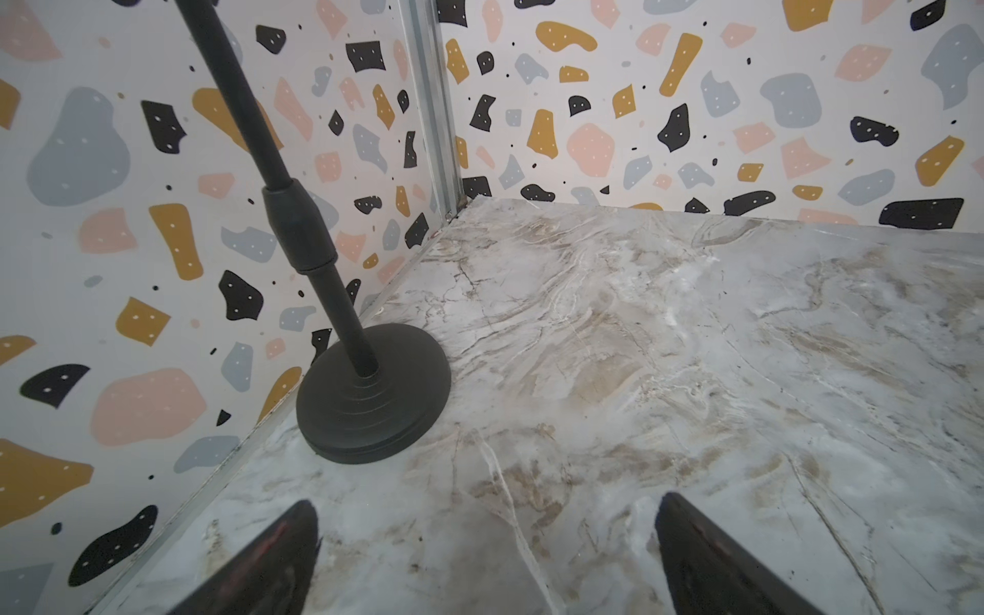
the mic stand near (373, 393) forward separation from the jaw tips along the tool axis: 5.2 inches
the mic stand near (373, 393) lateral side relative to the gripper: left
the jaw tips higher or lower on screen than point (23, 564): higher
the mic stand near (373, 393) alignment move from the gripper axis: 3.1 inches to the left, 2.6 inches down
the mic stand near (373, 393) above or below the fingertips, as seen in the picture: above
